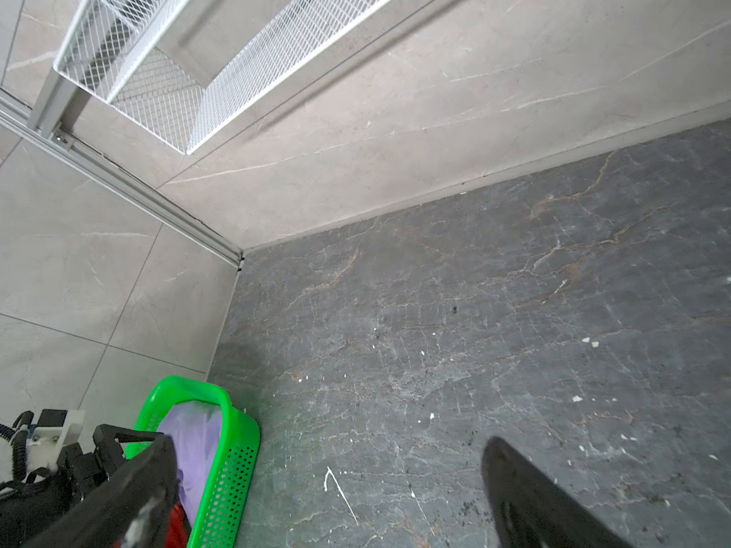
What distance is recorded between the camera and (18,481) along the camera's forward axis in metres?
0.26

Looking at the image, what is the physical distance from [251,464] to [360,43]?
21.14 inches

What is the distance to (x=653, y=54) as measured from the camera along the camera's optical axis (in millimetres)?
335

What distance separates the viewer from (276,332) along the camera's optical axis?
0.55 meters

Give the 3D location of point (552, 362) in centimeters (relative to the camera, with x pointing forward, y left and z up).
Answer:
(32.8, -18.2, -8.3)

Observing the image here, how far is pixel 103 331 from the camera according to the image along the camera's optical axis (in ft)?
1.72

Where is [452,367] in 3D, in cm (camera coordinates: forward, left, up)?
(37.2, -9.8, -10.2)

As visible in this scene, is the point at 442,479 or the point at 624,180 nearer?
the point at 442,479

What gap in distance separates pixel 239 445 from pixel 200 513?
0.09 meters

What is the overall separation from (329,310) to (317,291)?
0.05 m

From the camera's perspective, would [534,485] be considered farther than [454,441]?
No

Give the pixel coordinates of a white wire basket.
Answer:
(177, 72)

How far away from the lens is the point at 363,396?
0.41m

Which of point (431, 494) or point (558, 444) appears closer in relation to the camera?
point (558, 444)

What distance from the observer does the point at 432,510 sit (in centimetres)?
32.1

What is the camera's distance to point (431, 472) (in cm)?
33.7

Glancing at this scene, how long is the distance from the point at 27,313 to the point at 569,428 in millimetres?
749

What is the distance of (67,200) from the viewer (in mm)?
499
